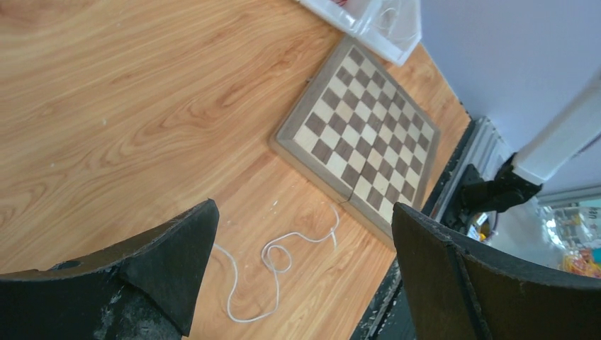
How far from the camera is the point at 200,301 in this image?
33.5cm

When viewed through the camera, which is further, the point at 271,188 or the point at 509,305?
the point at 271,188

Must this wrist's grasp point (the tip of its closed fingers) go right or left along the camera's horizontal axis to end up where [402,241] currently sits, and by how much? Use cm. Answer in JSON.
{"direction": "right", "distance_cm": 4.3}

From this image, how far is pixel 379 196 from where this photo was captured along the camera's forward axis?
0.492 metres

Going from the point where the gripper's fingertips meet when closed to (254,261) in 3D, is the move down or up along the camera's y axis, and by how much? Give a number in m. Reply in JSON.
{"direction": "down", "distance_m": 0.092}

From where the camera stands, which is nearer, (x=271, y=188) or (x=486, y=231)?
(x=271, y=188)

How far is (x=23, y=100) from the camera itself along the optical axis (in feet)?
0.963

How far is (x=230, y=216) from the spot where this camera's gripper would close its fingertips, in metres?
0.248

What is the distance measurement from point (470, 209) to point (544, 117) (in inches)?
13.96

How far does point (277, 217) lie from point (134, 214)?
0.558 feet

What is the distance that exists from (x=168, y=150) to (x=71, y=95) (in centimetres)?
10.8

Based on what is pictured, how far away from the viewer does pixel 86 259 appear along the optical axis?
0.080 m

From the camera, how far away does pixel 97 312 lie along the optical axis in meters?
0.063

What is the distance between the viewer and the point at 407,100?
0.603 metres

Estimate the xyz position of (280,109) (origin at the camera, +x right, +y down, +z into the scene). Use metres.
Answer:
(-0.039, -0.095, 0.460)

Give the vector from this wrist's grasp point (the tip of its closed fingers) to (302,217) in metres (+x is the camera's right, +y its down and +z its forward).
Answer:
(-0.004, 0.046, 0.284)

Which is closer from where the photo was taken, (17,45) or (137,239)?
(137,239)

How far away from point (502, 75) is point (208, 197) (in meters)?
0.772

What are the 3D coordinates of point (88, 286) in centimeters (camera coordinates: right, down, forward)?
(-4.4, 2.3, 6.1)

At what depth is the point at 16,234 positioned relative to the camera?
0.268 m

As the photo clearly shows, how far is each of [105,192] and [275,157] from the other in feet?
0.682

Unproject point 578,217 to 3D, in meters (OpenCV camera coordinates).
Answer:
(0.735, 0.121, 0.817)

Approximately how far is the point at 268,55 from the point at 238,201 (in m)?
0.236

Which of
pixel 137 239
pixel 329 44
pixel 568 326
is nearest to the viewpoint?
pixel 568 326

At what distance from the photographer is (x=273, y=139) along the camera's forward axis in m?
0.421

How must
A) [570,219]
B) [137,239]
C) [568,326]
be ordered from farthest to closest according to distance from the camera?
[570,219], [137,239], [568,326]

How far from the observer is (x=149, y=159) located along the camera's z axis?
343 millimetres
